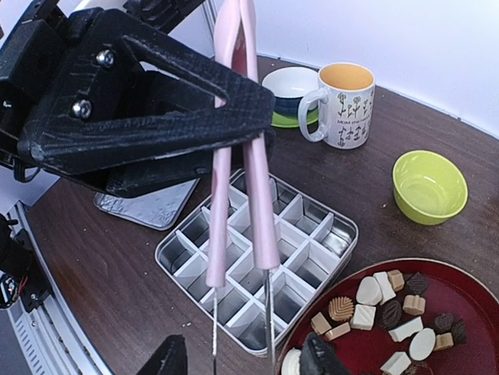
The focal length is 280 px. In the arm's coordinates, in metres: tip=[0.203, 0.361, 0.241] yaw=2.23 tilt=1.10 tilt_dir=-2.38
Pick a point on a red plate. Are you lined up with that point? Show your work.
Red plate: pixel (367, 348)
Going straight down, the gripper lands at: (283, 372)
Error right in the image ≈ 0.096 m
Error up in the image ≈ 0.014 m
Image right, in the arm's axes = (cos(yaw), sin(yaw)) = (cos(2.23), sin(2.23)) = (-0.612, 0.790)
Image up, in the arm's axes = (-sin(yaw), cos(yaw)) = (-0.790, -0.612)
Move = error right × image right + error up × image up = 0.096 × (-0.612, 0.790) + 0.014 × (-0.790, -0.612) = (-0.070, 0.067) m
New position = tip + move = (0.203, 0.361) + (-0.070, 0.067) = (0.133, 0.428) m
Length of the move = √((-0.070)² + 0.067²) = 0.097 m
Lined up (within 0.02 m)? 0.097 ≥ 0.02, so no
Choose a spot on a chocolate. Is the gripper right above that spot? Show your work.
Chocolate: pixel (391, 310)
Going straight down, the gripper lands at: (283, 372)
Error right in the image ≈ 0.127 m
Error up in the image ≈ 0.050 m
Image right, in the arm's axes = (cos(yaw), sin(yaw)) = (cos(2.23), sin(2.23)) = (-0.612, 0.790)
Image up, in the arm's axes = (-sin(yaw), cos(yaw)) = (-0.790, -0.612)
Move = error right × image right + error up × image up = 0.127 × (-0.612, 0.790) + 0.050 × (-0.790, -0.612) = (-0.117, 0.070) m
New position = tip + move = (0.203, 0.361) + (-0.117, 0.070) = (0.086, 0.431) m
Length of the move = √((-0.117)² + 0.070²) = 0.136 m
Lined up (within 0.02 m)? 0.136 ≥ 0.02, so no
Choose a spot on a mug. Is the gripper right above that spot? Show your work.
Mug: pixel (343, 94)
Going straight down, the gripper lands at: (283, 372)
Error right in the image ≈ 0.126 m
Error up in the image ≈ 0.313 m
Image right, in the arm's axes = (cos(yaw), sin(yaw)) = (cos(2.23), sin(2.23)) = (-0.612, 0.790)
Image up, in the arm's axes = (-sin(yaw), cos(yaw)) = (-0.790, -0.612)
Move = error right × image right + error up × image up = 0.126 × (-0.612, 0.790) + 0.313 × (-0.790, -0.612) = (-0.324, -0.092) m
New position = tip + move = (0.203, 0.361) + (-0.324, -0.092) = (-0.121, 0.269) m
Length of the move = √((-0.324)² + (-0.092)²) = 0.337 m
Lined up (within 0.02 m)? 0.337 ≥ 0.02, so no
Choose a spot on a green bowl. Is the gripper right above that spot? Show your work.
Green bowl: pixel (429, 184)
Going straight down, the gripper lands at: (283, 372)
Error right in the image ≈ 0.244 m
Error up in the image ≈ 0.216 m
Image right, in the arm's axes = (cos(yaw), sin(yaw)) = (cos(2.23), sin(2.23)) = (-0.612, 0.790)
Image up, in the arm's axes = (-sin(yaw), cos(yaw)) = (-0.790, -0.612)
Move = error right × image right + error up × image up = 0.244 × (-0.612, 0.790) + 0.216 × (-0.790, -0.612) = (-0.320, 0.061) m
New position = tip + move = (0.203, 0.361) + (-0.320, 0.061) = (-0.117, 0.422) m
Length of the move = √((-0.320)² + 0.061²) = 0.326 m
Lined up (within 0.02 m)? 0.326 ≥ 0.02, so no
